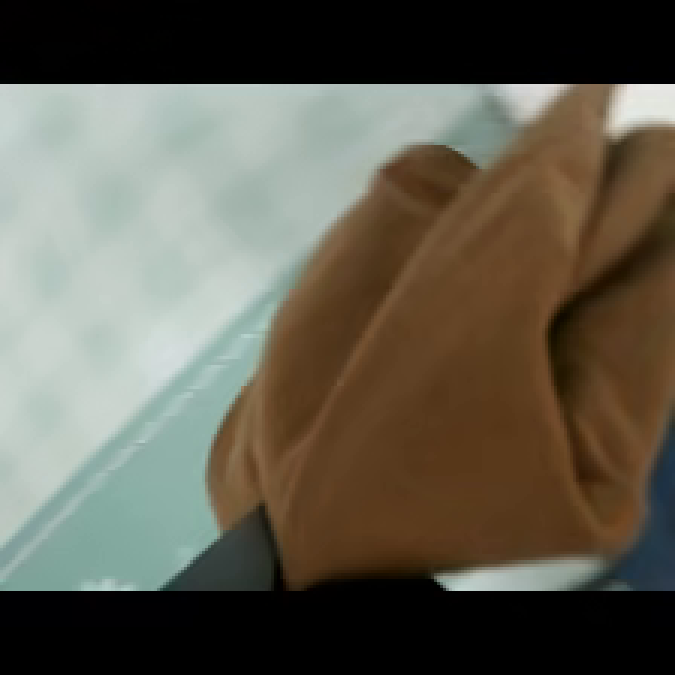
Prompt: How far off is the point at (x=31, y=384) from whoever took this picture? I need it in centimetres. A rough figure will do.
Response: ~61 cm

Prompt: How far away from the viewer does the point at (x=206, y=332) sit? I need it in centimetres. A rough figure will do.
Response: ~55 cm

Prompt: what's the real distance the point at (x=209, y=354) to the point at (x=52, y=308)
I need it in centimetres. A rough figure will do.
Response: ~15 cm

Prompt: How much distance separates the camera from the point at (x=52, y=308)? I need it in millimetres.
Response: ~591 mm

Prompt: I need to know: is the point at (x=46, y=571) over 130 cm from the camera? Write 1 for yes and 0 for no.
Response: 0

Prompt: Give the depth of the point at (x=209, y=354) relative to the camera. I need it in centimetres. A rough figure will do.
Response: ~55 cm

